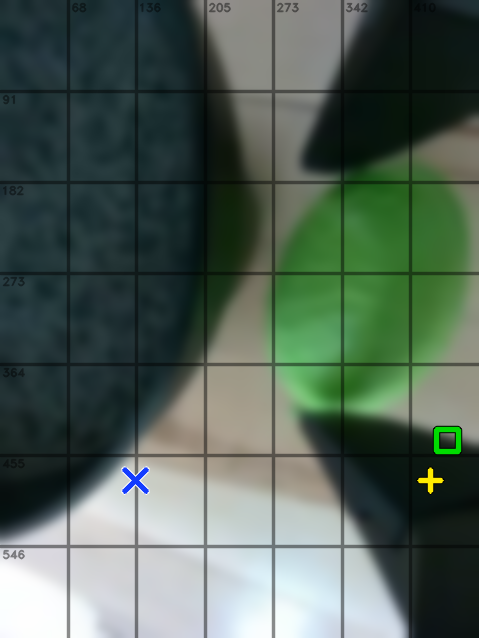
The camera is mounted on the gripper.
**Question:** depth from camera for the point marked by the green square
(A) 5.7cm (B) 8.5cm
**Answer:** B

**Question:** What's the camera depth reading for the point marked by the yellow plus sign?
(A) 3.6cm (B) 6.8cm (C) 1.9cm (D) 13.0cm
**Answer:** B

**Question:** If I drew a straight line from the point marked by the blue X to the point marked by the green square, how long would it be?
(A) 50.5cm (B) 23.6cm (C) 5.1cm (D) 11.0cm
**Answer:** D

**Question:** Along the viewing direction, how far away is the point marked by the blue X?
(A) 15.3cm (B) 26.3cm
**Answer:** A

